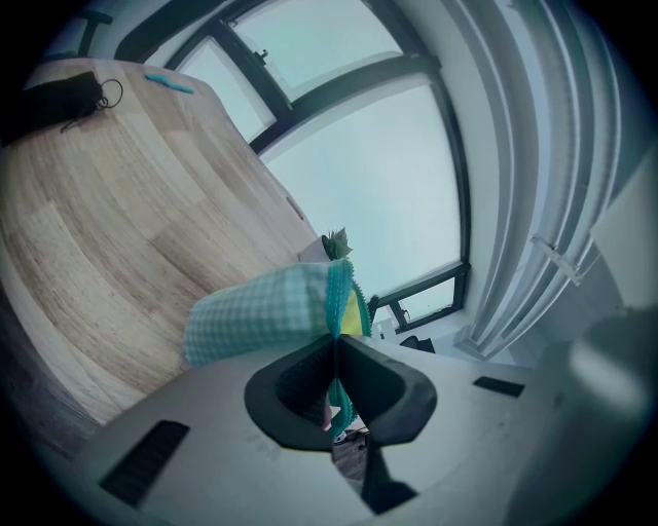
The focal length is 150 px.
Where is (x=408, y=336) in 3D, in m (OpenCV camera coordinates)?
(1.083, 1.059, 1.930)

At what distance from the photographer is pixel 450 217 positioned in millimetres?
1031

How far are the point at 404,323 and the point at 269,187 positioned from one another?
2.124 meters

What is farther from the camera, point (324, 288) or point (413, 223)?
point (413, 223)

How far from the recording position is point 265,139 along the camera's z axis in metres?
0.651

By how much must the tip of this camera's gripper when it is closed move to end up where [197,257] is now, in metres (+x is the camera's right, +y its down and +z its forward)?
(-0.214, -0.060, 0.087)

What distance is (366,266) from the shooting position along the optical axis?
4.455 feet

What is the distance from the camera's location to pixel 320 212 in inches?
41.37

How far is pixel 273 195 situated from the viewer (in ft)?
1.637

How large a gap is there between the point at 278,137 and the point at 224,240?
0.725 metres

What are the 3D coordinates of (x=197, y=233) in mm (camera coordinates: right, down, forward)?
(-221, -46, 208)

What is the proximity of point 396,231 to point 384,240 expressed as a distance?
12.0 cm

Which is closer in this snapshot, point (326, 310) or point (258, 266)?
point (326, 310)

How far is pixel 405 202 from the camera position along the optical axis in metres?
0.992

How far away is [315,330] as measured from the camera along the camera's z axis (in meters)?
0.103

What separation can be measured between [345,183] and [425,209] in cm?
61.2

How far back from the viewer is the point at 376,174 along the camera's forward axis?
88.4cm

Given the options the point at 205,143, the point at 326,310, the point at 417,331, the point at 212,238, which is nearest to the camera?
the point at 326,310

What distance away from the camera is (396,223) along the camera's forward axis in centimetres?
109.2

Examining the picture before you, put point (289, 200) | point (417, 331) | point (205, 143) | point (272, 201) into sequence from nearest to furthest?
point (205, 143)
point (272, 201)
point (289, 200)
point (417, 331)

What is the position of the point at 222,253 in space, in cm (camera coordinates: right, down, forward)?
(-19.3, -1.4, 24.3)

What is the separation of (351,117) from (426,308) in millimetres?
2078

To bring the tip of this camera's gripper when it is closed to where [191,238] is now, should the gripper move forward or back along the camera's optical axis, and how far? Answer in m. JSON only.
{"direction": "forward", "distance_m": 0.085}

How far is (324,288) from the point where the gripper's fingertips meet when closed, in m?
0.037

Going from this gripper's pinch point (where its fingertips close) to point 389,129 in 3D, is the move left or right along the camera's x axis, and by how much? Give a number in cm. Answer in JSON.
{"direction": "right", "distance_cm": 32.6}

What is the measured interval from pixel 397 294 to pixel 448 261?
613 mm

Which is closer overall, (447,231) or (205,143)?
(205,143)
